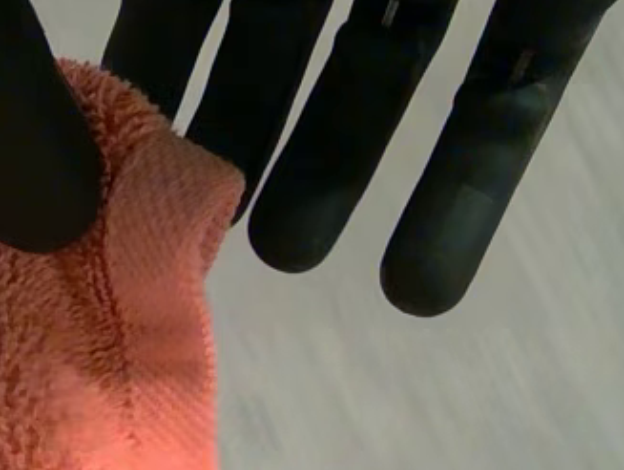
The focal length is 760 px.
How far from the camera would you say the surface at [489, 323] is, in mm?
~577 millimetres

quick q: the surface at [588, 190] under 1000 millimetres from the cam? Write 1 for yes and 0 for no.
1

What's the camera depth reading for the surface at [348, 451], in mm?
~578 millimetres

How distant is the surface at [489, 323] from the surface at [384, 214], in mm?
~116 millimetres

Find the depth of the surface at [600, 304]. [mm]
~563 millimetres

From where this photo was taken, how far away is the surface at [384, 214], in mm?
~615 millimetres

